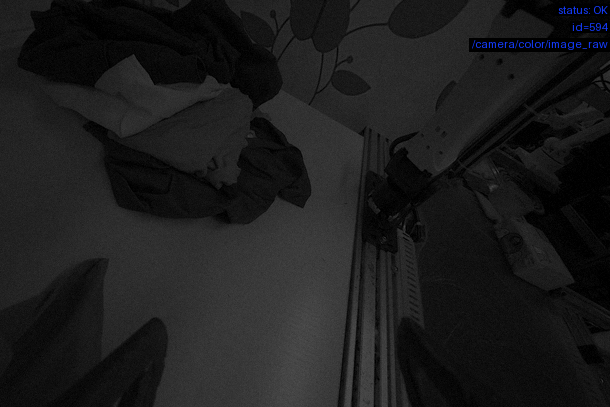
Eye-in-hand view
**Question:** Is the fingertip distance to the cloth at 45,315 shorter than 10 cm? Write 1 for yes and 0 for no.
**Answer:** 0

